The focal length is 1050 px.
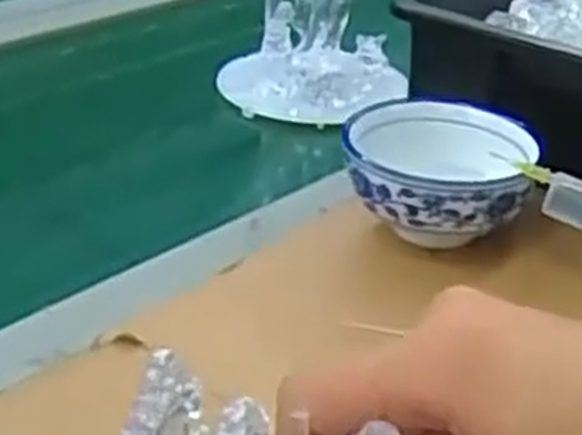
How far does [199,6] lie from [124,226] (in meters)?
0.385

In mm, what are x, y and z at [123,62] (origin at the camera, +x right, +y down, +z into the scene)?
(-124, -116, 784)

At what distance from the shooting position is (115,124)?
67.9 centimetres

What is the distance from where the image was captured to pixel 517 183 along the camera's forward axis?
1.600 ft

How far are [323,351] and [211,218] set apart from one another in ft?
0.568

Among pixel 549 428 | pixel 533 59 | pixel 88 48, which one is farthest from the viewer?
pixel 88 48

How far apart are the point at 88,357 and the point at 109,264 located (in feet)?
0.355

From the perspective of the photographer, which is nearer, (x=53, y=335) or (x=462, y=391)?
(x=462, y=391)

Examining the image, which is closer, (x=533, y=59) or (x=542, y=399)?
(x=542, y=399)

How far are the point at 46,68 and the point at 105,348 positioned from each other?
36.9 cm

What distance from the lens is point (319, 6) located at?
0.747 m

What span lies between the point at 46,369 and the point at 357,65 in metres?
0.348

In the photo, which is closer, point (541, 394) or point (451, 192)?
point (541, 394)

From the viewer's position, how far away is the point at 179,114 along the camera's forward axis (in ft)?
2.280

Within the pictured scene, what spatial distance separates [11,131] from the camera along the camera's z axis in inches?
25.82

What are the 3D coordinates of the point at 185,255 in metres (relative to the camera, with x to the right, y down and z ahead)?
(-0.051, 0.018, 0.520)

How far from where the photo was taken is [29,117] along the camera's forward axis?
0.677 m

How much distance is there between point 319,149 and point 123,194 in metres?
0.133

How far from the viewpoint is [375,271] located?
1.644 feet

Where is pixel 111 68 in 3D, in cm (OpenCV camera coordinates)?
(-13.1, -11.0, 77.2)

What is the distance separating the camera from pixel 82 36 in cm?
81.9

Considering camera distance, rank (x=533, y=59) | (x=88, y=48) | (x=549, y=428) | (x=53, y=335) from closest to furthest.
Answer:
(x=549, y=428)
(x=53, y=335)
(x=533, y=59)
(x=88, y=48)

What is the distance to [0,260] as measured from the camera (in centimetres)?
53.7
